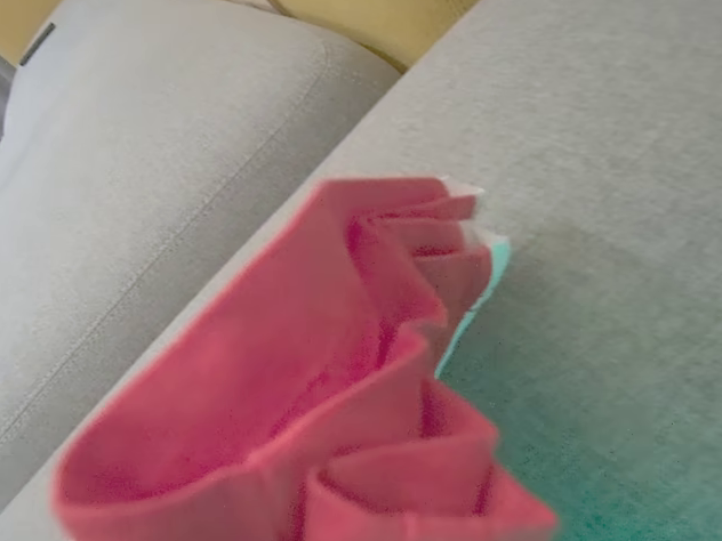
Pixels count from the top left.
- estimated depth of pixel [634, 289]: 141 mm
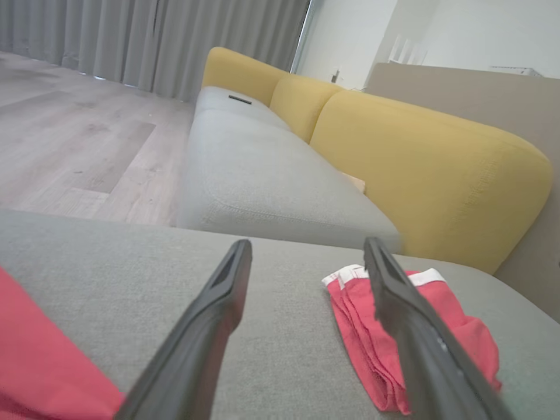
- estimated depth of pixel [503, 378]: 284 mm
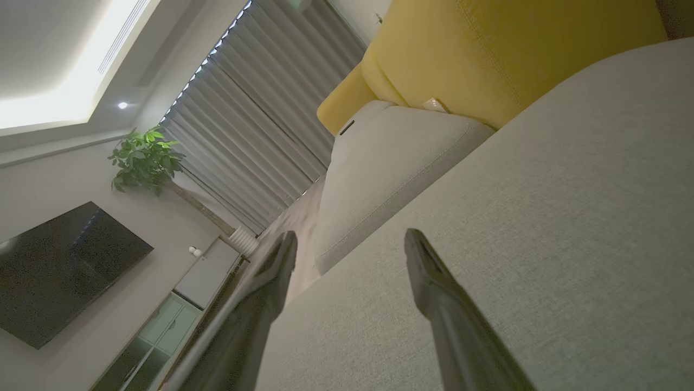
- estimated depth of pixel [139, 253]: 2518 mm
